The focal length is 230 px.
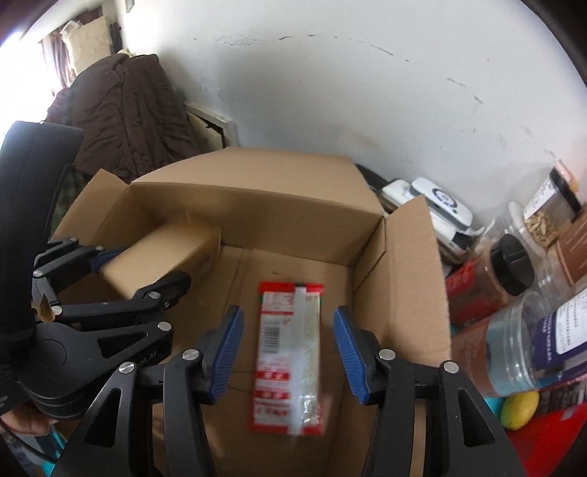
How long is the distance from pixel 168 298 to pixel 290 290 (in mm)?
107

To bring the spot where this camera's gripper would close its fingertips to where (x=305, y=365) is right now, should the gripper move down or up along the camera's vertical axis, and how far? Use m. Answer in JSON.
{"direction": "down", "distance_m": 0.055}

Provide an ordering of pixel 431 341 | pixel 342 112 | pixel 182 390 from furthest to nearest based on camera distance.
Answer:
1. pixel 342 112
2. pixel 431 341
3. pixel 182 390

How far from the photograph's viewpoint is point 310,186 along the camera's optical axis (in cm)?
18.1

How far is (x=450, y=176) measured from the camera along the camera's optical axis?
24.0 centimetres

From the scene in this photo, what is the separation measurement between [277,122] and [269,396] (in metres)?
0.497

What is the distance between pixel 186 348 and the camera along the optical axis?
173mm

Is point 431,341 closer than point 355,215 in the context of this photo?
Yes

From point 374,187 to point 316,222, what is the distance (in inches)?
7.12

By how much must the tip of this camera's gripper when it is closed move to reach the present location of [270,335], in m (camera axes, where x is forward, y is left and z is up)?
(0.049, 0.017, -0.033)

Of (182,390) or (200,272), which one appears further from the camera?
(200,272)

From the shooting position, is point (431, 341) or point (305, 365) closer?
point (431, 341)

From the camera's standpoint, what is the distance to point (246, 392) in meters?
0.158

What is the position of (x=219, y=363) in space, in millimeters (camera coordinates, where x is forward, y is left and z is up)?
(72, 25, -41)

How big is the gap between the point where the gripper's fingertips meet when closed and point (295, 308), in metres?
0.062

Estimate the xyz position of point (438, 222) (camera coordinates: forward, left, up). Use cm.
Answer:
(22.8, -17.8, 3.4)

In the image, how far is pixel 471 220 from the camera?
8.59 inches

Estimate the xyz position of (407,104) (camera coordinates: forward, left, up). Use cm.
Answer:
(22.4, -15.7, 19.5)

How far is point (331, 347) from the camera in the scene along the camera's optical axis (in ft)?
0.592

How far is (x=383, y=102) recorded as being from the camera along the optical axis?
0.250 metres

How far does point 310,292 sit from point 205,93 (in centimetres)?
74.9

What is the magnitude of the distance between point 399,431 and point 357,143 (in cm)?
37.9

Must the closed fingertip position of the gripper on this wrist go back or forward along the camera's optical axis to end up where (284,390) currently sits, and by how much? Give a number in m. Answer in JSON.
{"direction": "forward", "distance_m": 0.025}

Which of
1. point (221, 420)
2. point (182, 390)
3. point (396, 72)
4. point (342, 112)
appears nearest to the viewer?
point (182, 390)

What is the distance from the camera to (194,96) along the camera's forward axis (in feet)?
2.145

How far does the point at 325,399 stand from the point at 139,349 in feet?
0.488

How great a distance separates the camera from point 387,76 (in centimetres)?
21.5
